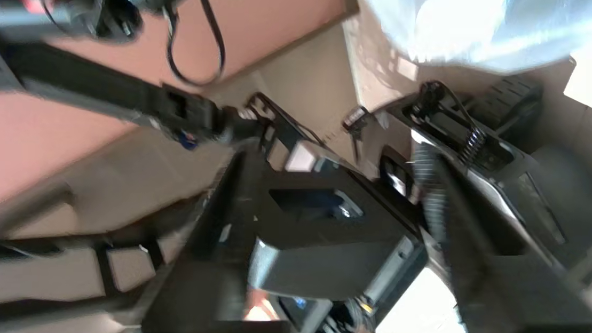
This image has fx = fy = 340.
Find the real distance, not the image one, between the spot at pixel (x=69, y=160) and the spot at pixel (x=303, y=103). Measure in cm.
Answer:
62.7 cm
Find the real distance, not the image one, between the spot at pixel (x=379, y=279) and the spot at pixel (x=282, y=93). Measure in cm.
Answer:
66.8 cm
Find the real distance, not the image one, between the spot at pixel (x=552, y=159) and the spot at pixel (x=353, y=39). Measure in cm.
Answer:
64.3 cm
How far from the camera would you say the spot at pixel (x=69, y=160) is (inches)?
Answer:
32.0 in
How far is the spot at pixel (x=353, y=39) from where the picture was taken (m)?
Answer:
1.019 m
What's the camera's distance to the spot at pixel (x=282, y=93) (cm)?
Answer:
101.6 cm
